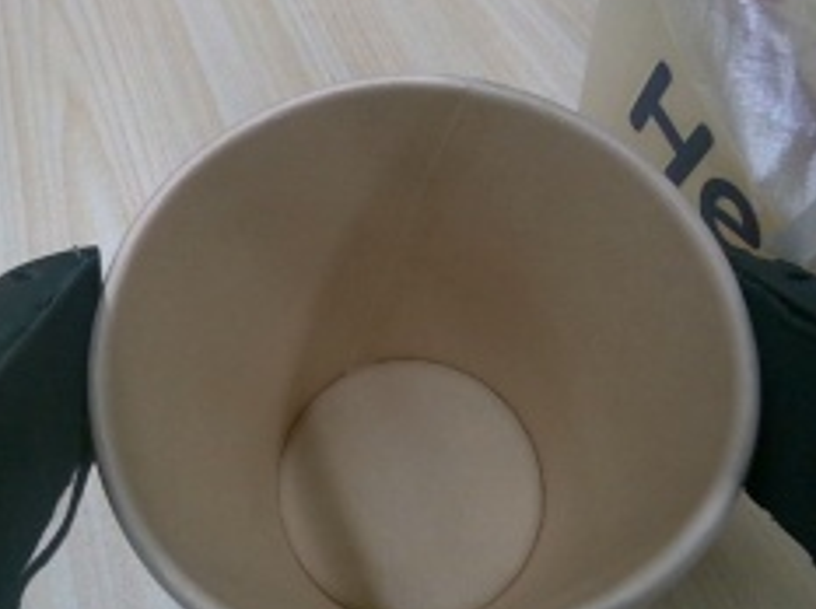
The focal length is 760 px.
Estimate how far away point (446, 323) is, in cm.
15.3
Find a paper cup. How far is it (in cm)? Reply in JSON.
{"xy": [425, 369], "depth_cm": 16.6}
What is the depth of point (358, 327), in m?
0.155
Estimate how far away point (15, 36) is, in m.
0.241
